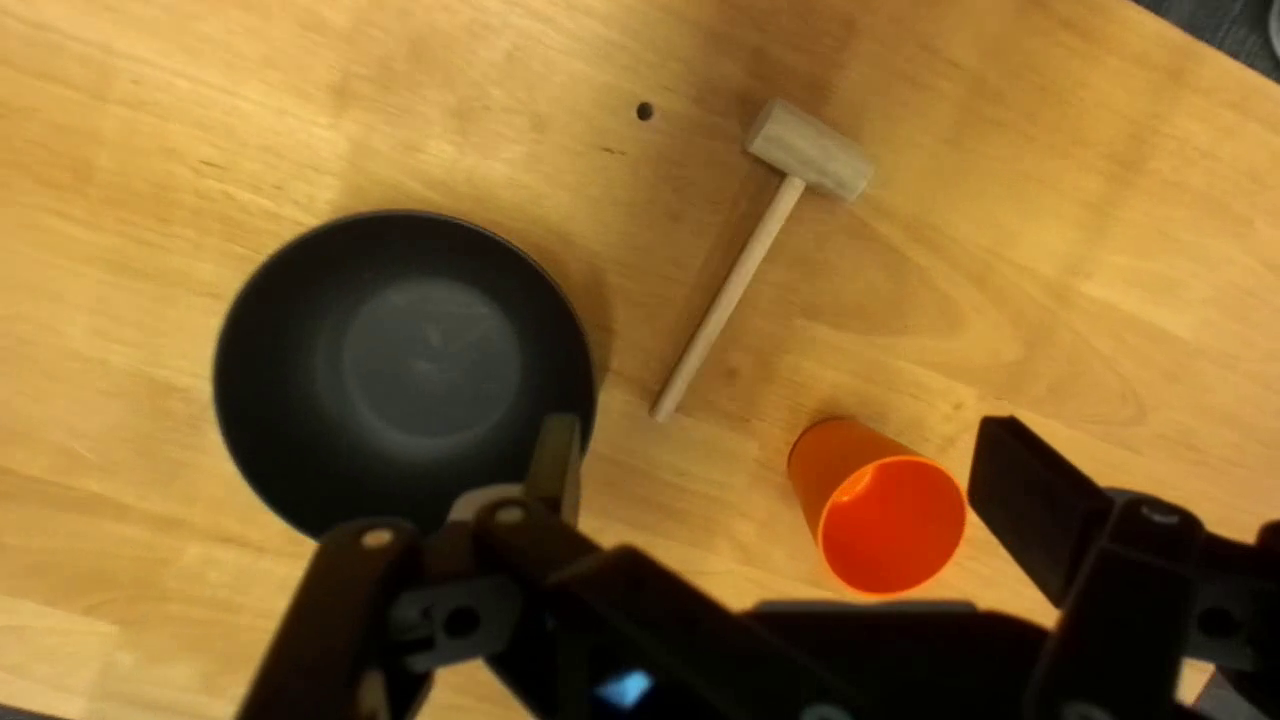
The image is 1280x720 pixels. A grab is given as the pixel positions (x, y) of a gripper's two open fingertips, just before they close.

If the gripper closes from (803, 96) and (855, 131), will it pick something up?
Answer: No

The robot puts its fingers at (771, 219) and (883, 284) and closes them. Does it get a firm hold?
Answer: No

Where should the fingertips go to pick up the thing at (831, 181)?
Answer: [[708, 264], [759, 292]]

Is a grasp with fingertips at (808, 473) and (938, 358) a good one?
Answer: No

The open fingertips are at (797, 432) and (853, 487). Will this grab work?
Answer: Yes

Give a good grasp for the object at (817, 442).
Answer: [[773, 516], [902, 409]]

